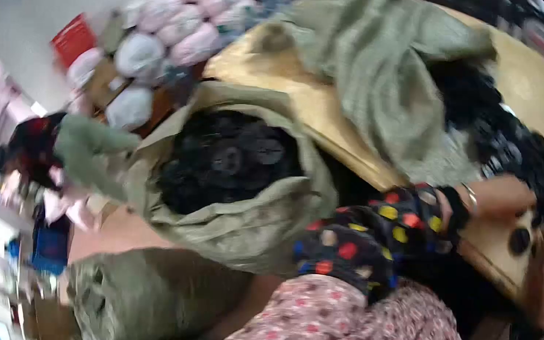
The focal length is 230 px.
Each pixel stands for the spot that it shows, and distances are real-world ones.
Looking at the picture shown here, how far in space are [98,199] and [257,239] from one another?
5.712ft

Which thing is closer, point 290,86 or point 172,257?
point 290,86

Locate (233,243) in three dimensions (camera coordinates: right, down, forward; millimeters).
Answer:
(-74, 138, 408)

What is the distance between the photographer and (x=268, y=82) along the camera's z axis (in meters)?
0.599

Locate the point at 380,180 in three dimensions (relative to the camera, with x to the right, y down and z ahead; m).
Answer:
(0.195, 0.020, 0.374)

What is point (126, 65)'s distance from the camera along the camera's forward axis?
125.9cm

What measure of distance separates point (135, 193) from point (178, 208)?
132 mm

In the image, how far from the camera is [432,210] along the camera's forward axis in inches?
8.57

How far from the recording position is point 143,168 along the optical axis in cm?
50.8

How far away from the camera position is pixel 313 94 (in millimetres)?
519

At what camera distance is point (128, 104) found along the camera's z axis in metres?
1.337

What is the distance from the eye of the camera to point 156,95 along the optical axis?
1.493 metres

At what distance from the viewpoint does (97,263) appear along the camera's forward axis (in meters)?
0.500

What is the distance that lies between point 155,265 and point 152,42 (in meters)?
1.488

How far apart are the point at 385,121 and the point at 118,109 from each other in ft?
5.545

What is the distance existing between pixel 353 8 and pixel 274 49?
0.844ft

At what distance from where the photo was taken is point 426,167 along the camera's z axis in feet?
1.049

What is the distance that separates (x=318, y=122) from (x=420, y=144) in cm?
23.0

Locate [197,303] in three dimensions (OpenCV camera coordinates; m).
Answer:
(-0.283, 0.492, 0.700)
